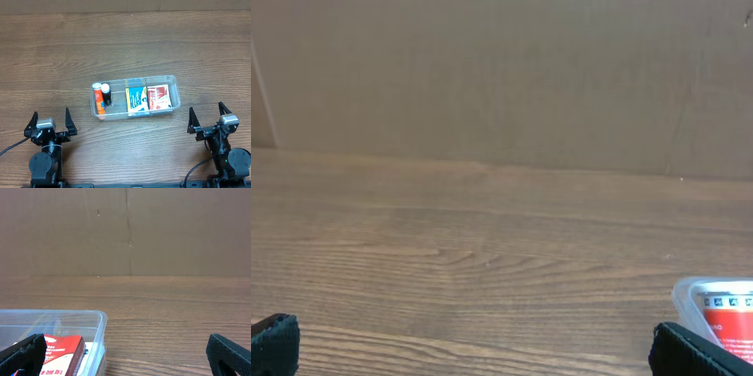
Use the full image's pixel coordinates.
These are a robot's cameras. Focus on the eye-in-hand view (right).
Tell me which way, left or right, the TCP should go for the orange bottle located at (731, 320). right
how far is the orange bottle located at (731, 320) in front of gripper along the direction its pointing approximately 7.7 centimetres
